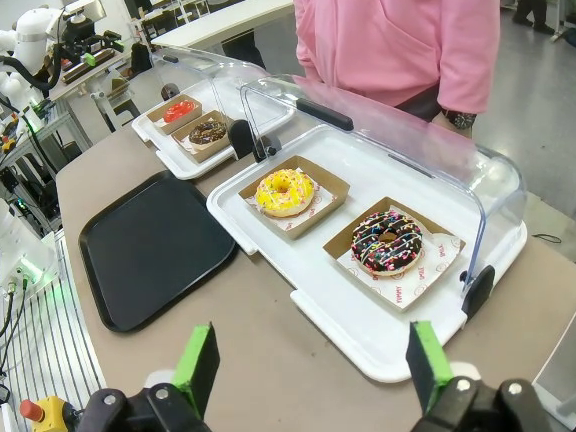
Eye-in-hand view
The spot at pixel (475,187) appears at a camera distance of 293 millimeters.
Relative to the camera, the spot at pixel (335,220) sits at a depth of 538 millimeters.
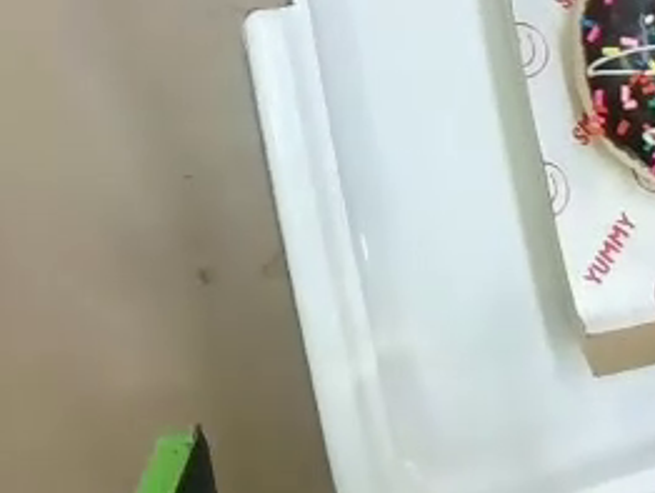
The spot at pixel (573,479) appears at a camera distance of 270 millimeters.
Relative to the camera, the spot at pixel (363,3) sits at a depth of 258 millimeters.
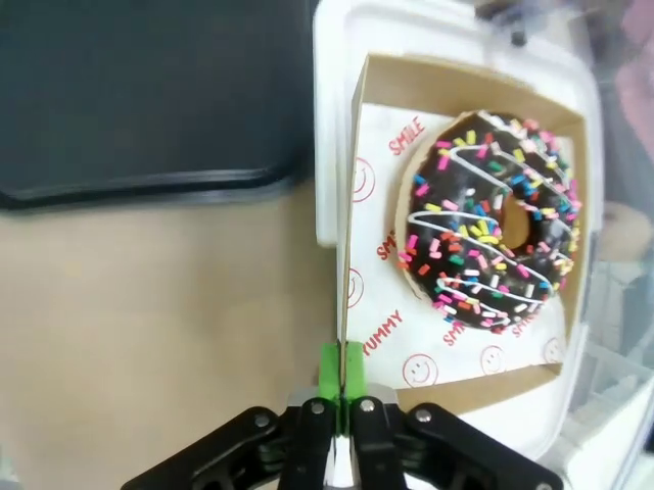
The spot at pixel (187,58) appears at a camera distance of 201 millimeters.
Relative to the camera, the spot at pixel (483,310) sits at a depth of 127 millimeters.
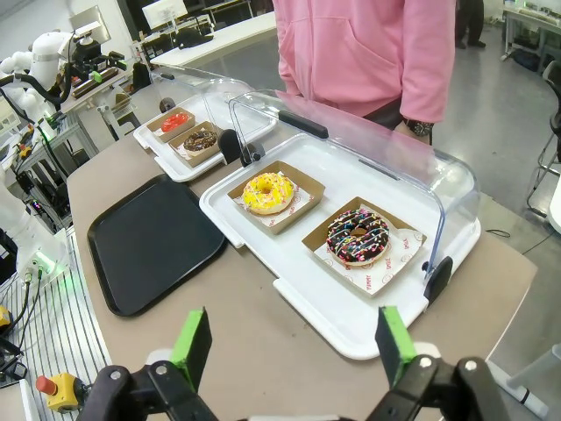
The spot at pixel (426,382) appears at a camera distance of 80 millimeters.
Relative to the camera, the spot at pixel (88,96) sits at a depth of 1808 millimeters.
